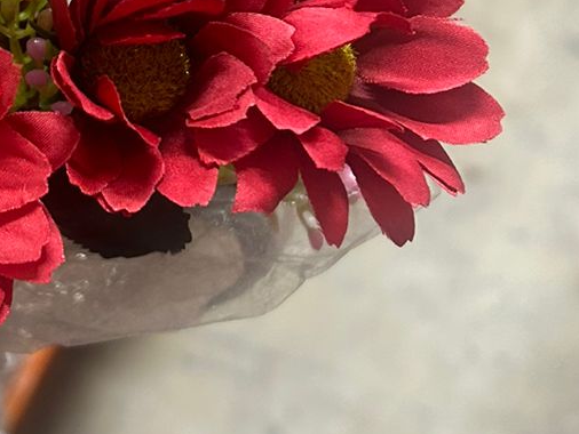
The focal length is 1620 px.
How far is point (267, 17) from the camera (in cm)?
33.0
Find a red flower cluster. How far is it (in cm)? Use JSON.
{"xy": [272, 72], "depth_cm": 34.2}
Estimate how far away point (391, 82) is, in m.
0.350
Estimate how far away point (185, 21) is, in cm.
34.6
